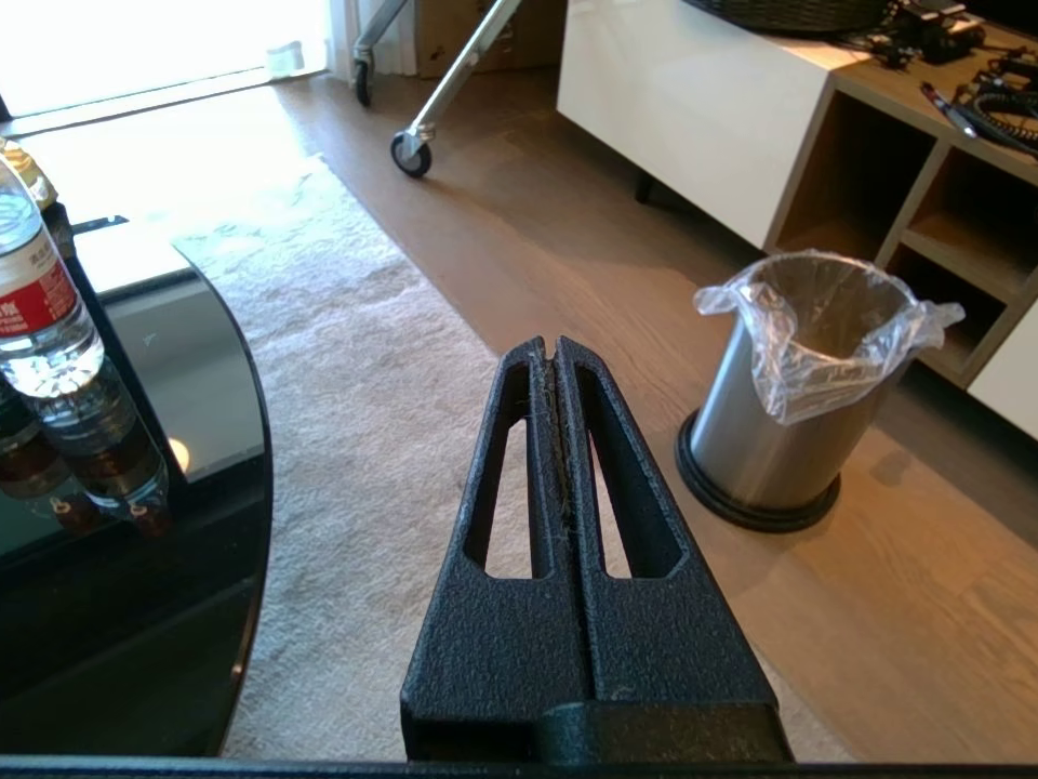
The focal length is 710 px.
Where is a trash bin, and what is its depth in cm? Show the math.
Position in the image: (832, 328)
Endpoints: (697, 495), (860, 261)
Span in pixels = sqrt((860 - 697)^2 + (495 - 261)^2) = 285 px
True span ≈ 36.6 cm
Distance from the camera = focal length * true span / span in pixels = 710 * 36.6 / 285 = 91.2 cm
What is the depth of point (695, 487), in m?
0.991
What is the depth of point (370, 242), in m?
1.373
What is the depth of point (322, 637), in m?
0.829
